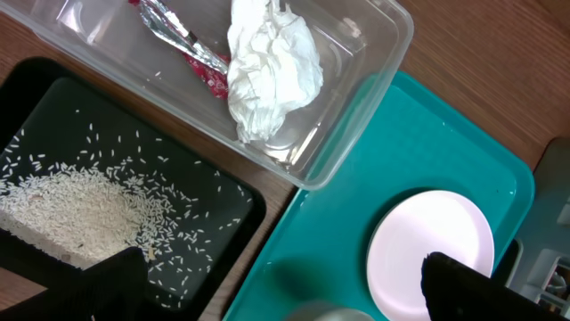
Q1. What direction, left or right, puts the gripper in line with the teal tray at pixel (422, 151)?
A1. Right

Q2. What is the distance that the fingertips are from the white tissue at pixel (276, 70)?
A2. Around 23.5 centimeters

Q3. fingertips to the teal tray at pixel (422, 151), forward component along the tool axis only?
A3. Around 28.2 centimeters

